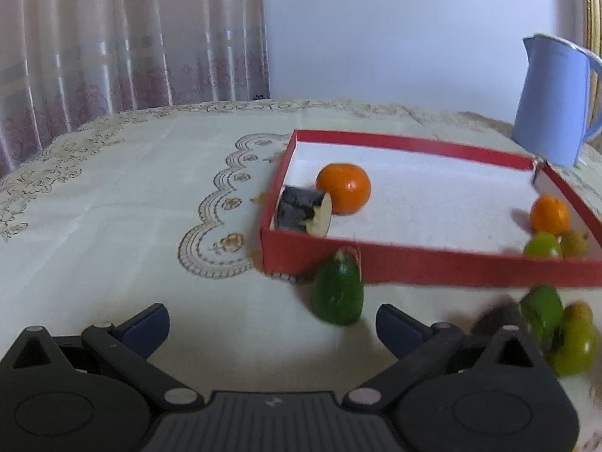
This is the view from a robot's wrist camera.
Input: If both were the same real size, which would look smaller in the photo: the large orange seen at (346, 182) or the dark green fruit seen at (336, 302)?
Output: the large orange
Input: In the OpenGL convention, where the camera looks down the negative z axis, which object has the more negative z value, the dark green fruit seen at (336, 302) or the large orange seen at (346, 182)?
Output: the large orange
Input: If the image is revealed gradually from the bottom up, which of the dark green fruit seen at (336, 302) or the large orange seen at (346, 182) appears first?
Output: the dark green fruit
